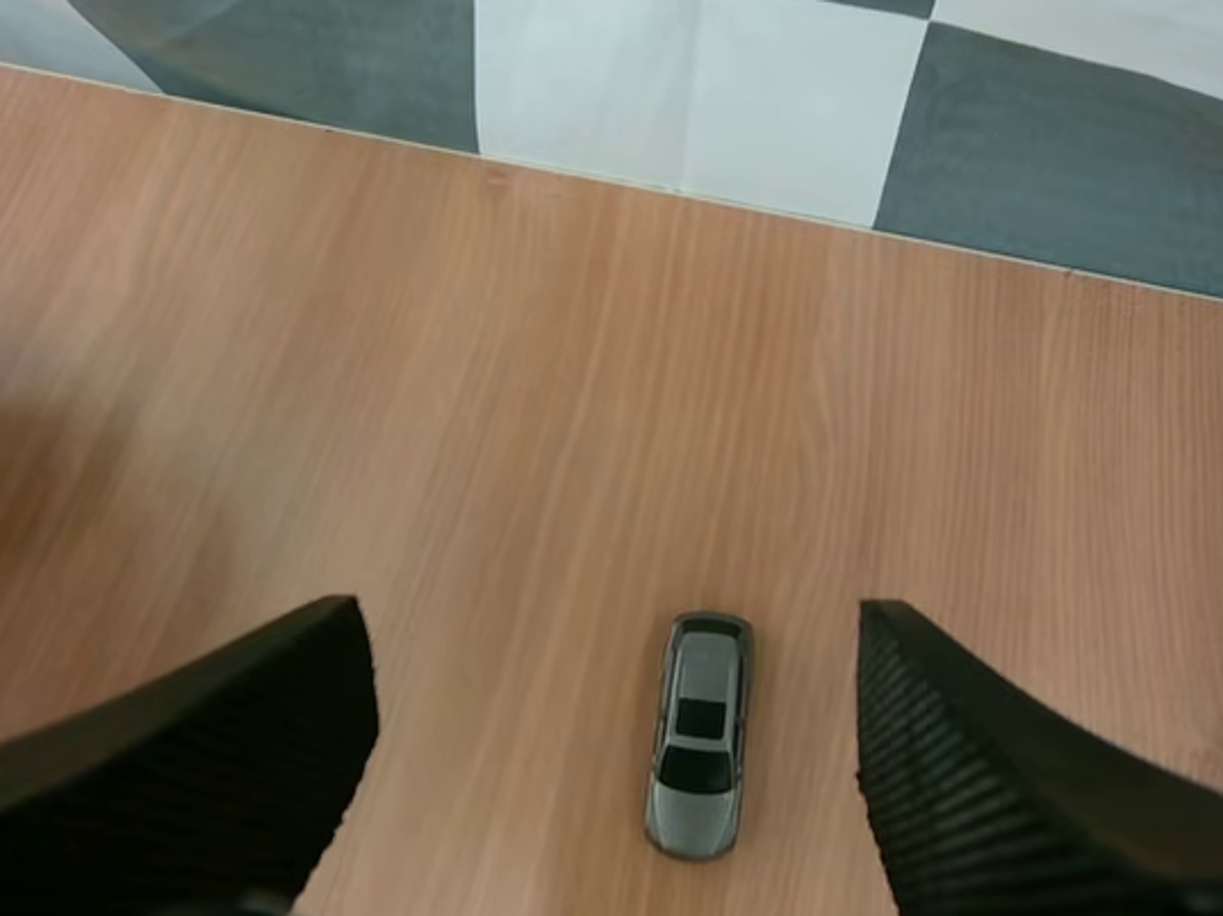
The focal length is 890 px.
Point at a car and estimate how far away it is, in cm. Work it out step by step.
Position in the image: (695, 784)
Edges: (688, 857), (715, 614)
Span in pixels = √((715 - 688)² + (857 - 614)²) = 244 px
Real span ≈ 6.6 cm
Depth = focal length × real span / span in pixels = 890 × 6.6 / 244 = 24.1 cm
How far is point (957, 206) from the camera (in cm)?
33.3
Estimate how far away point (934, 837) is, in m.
0.086
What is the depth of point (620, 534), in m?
0.289
